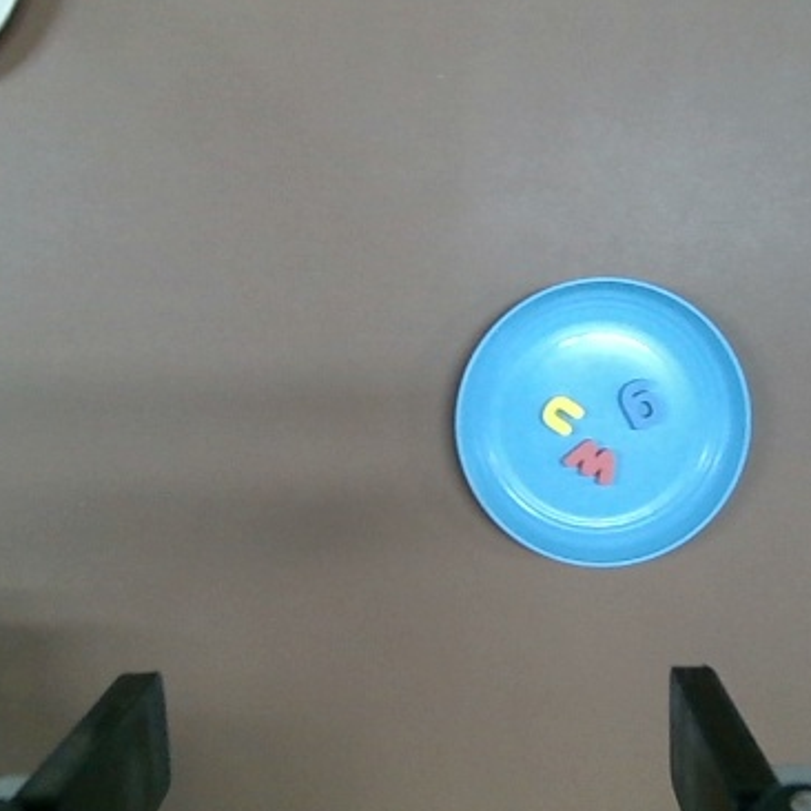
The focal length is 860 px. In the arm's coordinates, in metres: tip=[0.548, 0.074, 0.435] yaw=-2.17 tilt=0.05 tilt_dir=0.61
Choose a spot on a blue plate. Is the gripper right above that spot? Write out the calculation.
Blue plate: pixel (601, 399)
Going straight down, the gripper lands at: (486, 396)
Offset right in the picture ~ 0.079 m
Offset up in the picture ~ -0.004 m
Picture right, in the arm's axes = (cos(yaw), sin(yaw)) = (cos(-2.17), sin(-2.17)) = (-0.564, -0.826)
Picture up, in the arm's axes = (-sin(yaw), cos(yaw)) = (0.826, -0.564)
Move = offset right * picture right + offset up * picture up = 0.079 * (-0.564, -0.826) + (-0.004) * (0.826, -0.564) = (-0.048, -0.063) m
New position = tip + move = (0.548, 0.074) + (-0.048, -0.063) = (0.500, 0.011) m
Distance to move = sqrt((-0.048)**2 + (-0.063)**2) = 0.079 m
Lined up (within 0.02 m)? 0.079 >= 0.02, so no
